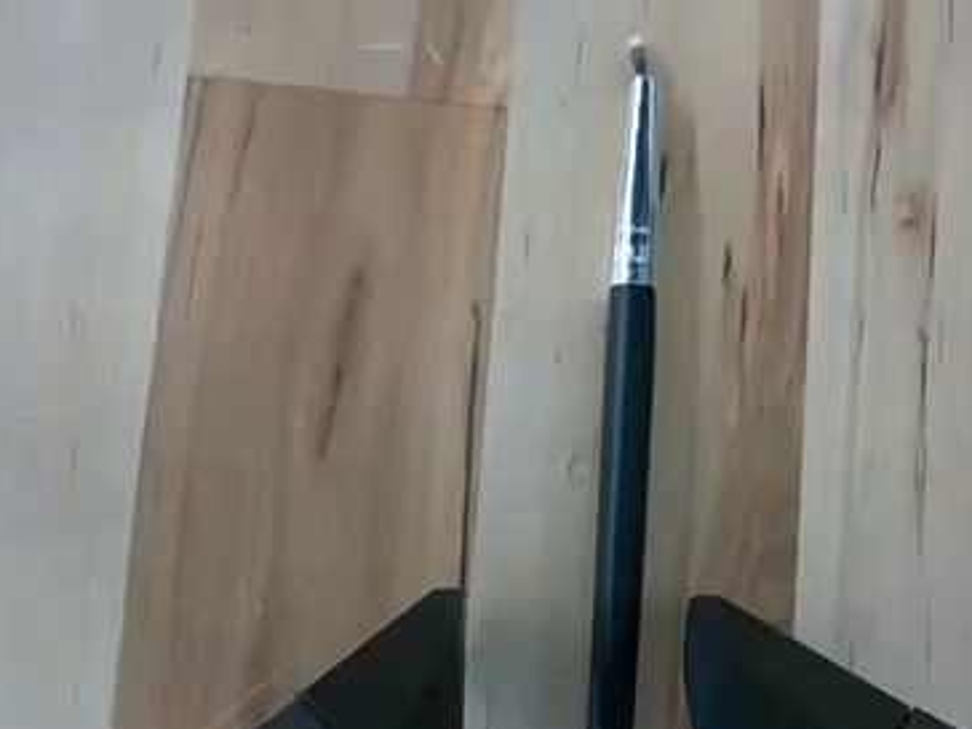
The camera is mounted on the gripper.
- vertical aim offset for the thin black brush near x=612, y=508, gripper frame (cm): up 1.5
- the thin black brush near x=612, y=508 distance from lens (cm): 11.1
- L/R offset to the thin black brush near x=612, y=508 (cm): right 0.3
